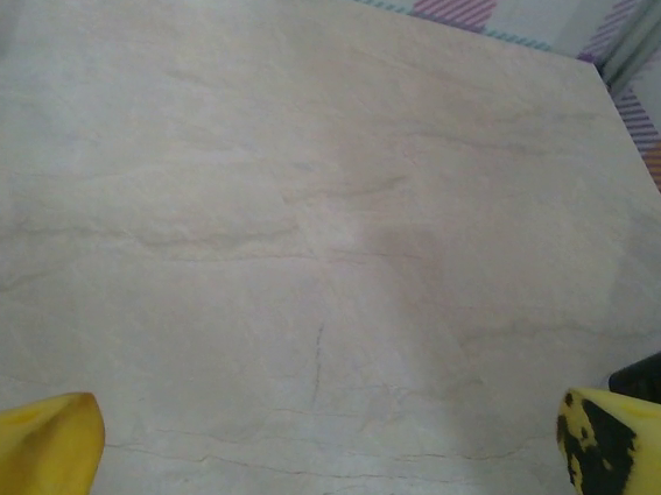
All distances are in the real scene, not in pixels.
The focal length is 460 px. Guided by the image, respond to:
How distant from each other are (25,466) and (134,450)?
0.459ft

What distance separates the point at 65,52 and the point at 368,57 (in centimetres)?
24.8

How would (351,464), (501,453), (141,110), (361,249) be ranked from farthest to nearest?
(141,110)
(361,249)
(501,453)
(351,464)

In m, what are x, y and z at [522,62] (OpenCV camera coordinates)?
(0.204, -0.196, 0.483)

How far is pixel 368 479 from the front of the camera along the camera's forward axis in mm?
212

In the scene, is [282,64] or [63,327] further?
[282,64]

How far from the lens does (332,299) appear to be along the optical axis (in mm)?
262

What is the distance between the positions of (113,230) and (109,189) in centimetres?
3.0

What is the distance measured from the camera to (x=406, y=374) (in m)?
0.25

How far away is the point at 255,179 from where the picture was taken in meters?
0.30

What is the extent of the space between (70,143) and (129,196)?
0.185ft

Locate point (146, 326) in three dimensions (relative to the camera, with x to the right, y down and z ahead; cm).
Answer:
(-9.2, 4.0, 22.7)

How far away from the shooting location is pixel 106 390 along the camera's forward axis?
0.21 meters

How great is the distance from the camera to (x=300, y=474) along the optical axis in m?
0.21

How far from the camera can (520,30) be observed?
0.53 m

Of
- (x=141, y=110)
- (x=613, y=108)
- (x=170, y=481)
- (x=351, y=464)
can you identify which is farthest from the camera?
(x=613, y=108)

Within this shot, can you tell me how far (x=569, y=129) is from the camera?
1.403ft

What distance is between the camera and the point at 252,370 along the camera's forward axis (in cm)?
22.7

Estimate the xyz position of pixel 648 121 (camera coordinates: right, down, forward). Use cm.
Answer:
(35.3, -14.0, 50.9)

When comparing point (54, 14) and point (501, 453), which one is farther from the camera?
point (54, 14)

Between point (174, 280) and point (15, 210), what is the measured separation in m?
0.10

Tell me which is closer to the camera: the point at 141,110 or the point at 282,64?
the point at 141,110

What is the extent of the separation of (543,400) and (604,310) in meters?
0.09
